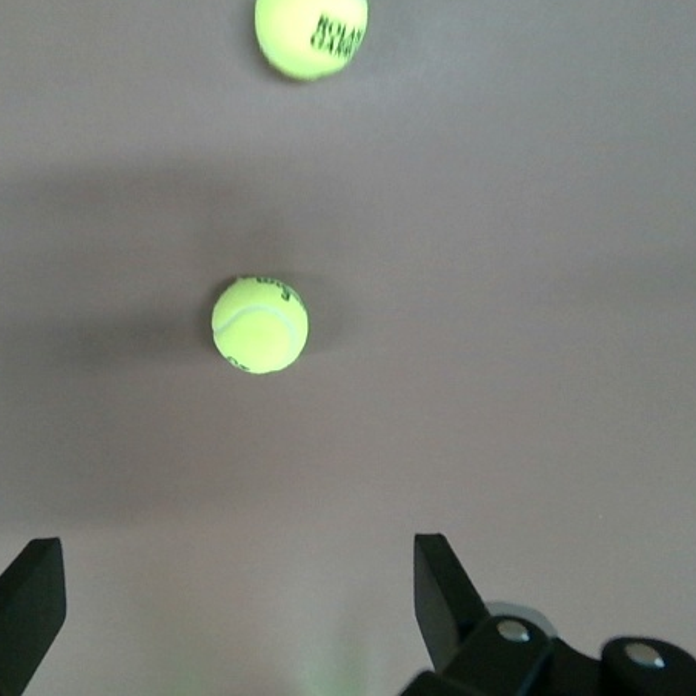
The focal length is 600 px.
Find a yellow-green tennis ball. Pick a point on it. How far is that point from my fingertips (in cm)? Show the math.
Where the fingertips would meet: at (239, 546), depth ≈ 16.4 cm
Yellow-green tennis ball: at (311, 5), depth ≈ 32.6 cm
Forward = object depth - fingertip depth = 32.6 - 16.4 = 16.2 cm
Right of the fingertips ≈ 2.9 cm
Down from the fingertips ≈ -23.9 cm
Distance = sqrt(forward^2 + right^2 + down^2) = sqrt(16.2^2 + 2.9^2 + (-23.9)^2) = 29.0 cm
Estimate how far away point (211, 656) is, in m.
0.58
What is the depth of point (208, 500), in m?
0.51
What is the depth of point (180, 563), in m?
0.53
